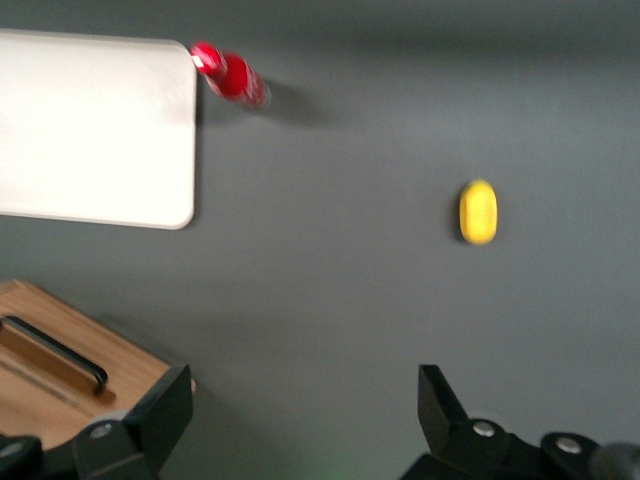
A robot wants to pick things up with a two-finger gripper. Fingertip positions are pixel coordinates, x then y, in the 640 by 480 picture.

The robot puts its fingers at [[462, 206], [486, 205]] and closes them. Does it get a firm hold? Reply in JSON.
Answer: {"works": false, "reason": "too_narrow"}

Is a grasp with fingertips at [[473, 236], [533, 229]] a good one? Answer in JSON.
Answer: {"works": false, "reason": "finger_hits_object"}

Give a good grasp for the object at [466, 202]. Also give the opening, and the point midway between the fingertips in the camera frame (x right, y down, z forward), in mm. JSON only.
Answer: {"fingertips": [[450, 208], [498, 217]], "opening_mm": 72, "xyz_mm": [218, -40, 560]}

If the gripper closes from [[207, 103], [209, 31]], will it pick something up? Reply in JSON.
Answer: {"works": true}

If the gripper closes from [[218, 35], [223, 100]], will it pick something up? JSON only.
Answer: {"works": true}

